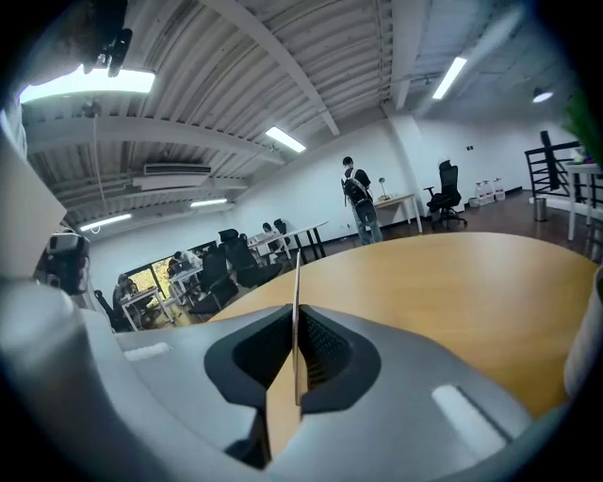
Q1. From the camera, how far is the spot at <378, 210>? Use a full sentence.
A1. The range from the camera to the spot at <378, 210> is 10.9 ft.

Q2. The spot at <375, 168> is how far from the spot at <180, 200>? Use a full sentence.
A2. The 3D distance between the spot at <180, 200> and the spot at <375, 168> comes to 20.1 ft.

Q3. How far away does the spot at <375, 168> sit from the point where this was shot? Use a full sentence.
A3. The camera sees the spot at <375, 168> at a depth of 10.2 ft.

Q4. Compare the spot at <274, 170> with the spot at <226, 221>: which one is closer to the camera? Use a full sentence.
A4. Of the spot at <274, 170> and the spot at <226, 221>, the camera is closer to the spot at <274, 170>.

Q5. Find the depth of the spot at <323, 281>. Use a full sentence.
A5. The distance from the camera to the spot at <323, 281> is 1.5 ft.

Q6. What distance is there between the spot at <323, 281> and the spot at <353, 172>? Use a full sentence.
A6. The spot at <323, 281> and the spot at <353, 172> are 7.7 ft apart.

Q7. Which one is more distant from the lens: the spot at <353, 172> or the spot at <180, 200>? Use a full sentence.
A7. Between the spot at <353, 172> and the spot at <180, 200>, the object deeper in the scene is the spot at <180, 200>.

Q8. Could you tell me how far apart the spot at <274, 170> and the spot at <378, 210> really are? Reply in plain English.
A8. Straight-line distance, the spot at <274, 170> to the spot at <378, 210>: 10.9 ft.

